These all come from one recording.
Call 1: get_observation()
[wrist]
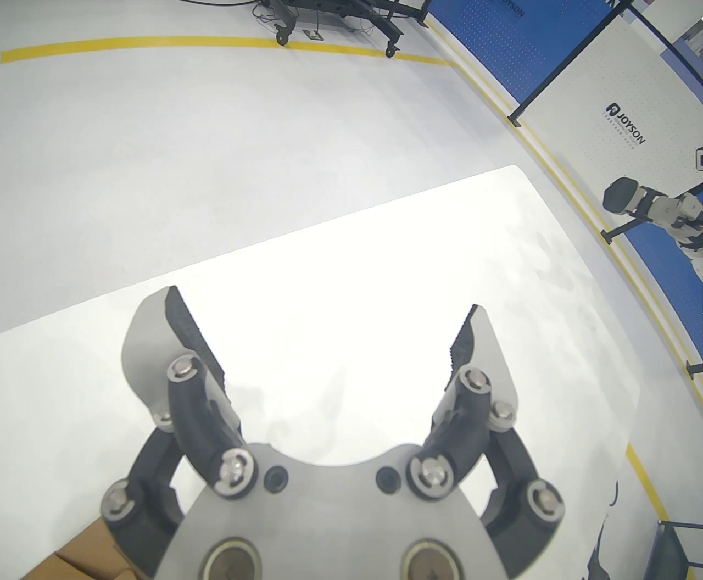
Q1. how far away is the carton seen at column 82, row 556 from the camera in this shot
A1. 14.2 centimetres.

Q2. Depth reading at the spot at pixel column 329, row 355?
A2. 27.0 centimetres.

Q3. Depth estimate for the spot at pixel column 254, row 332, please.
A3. 24.7 centimetres.

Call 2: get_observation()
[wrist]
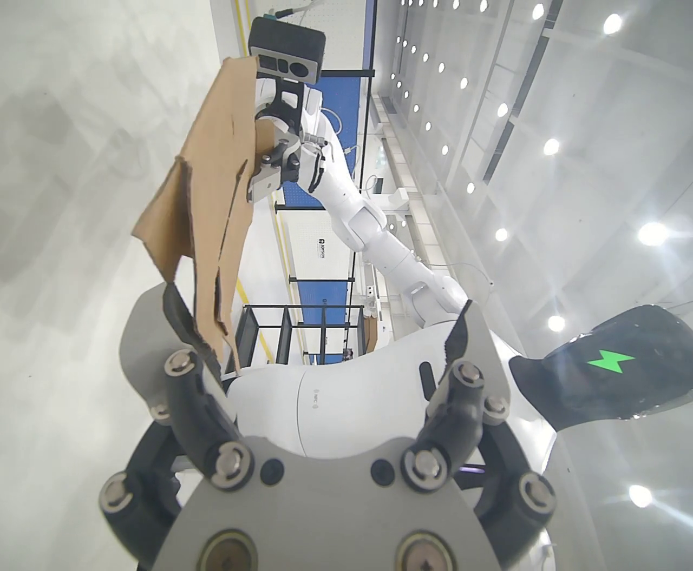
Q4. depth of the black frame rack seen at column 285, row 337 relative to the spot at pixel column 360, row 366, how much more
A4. 163.6 centimetres.

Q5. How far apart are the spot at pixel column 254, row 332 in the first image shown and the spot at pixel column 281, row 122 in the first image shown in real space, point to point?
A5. 134.6 centimetres.

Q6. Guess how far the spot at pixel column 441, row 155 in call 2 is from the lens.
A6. 582.8 centimetres.

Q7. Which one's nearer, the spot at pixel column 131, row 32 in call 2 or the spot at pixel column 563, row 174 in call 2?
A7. The spot at pixel column 131, row 32 in call 2.

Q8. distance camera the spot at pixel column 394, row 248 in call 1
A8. 36.4 centimetres.

